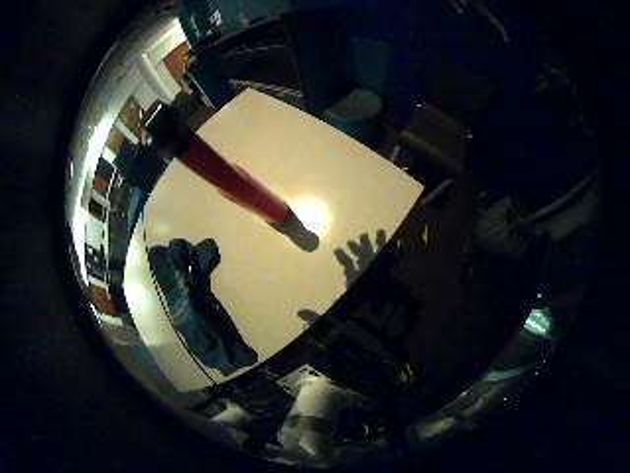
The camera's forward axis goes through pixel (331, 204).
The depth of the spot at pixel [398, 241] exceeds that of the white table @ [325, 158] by 70.8 centimeters.
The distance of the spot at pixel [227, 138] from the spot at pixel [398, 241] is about 118.8 centimeters.
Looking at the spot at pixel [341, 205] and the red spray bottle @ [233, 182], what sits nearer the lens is the red spray bottle @ [233, 182].
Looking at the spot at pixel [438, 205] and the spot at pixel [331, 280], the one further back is the spot at pixel [438, 205].
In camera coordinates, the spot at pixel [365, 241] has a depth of 26.7 centimeters.
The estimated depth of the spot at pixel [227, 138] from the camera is 41.7 centimeters.
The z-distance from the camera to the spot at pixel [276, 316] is 22.7 centimeters.
